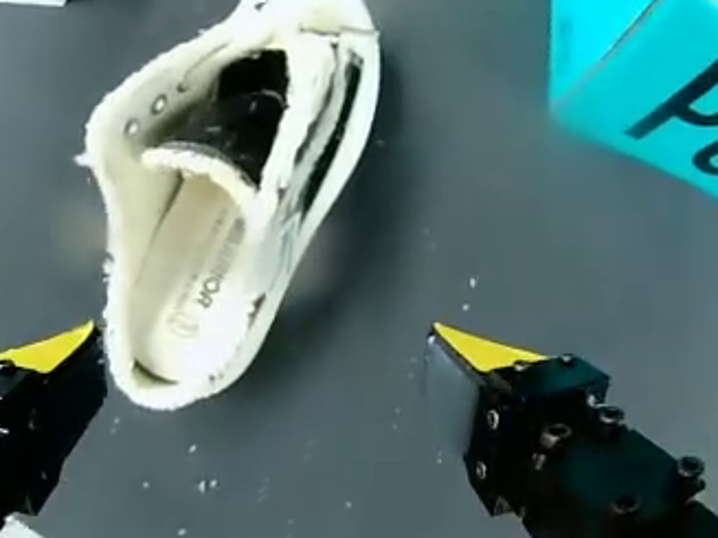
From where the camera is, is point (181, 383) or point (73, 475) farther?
point (73, 475)

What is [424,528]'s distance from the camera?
25.4cm

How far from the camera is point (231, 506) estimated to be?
24.5cm

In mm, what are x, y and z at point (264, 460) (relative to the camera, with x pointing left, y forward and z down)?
(49, 250, 112)

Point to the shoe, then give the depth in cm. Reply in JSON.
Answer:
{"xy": [222, 178], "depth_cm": 17.3}

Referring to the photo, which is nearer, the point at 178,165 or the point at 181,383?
the point at 178,165

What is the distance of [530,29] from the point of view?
11.59 inches

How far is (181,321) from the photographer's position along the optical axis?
0.746 ft

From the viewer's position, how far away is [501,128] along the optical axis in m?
0.283

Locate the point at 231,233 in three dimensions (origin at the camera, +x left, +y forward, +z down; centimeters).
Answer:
(6.7, 23.7, -1.8)

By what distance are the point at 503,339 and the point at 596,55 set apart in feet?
0.555

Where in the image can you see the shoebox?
(705, 25)

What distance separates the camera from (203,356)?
0.215m

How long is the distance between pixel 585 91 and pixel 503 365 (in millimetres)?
213

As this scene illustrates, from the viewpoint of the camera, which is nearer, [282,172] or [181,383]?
[282,172]

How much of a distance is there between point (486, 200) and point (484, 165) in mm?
22

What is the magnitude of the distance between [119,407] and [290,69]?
0.215 metres

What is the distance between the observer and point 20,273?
24.4cm

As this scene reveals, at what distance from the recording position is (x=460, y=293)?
0.883 ft
